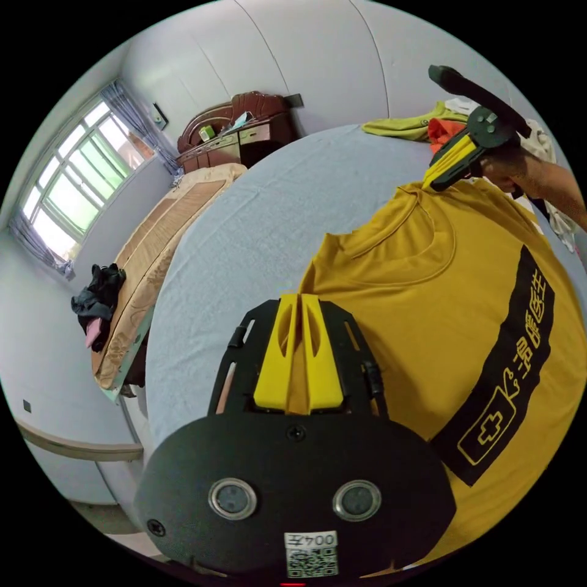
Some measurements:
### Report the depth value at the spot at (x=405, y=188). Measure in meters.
0.196

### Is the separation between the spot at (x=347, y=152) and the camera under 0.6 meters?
Yes.

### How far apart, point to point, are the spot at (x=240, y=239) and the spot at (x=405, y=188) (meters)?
0.270

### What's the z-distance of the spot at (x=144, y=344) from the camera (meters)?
1.022

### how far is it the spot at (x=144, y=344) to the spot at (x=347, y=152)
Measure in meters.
1.652

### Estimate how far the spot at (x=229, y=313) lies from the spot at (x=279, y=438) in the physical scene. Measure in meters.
0.177

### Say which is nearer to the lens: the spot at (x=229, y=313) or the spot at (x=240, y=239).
spot at (x=229, y=313)

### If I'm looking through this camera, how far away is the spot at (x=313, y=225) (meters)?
0.222

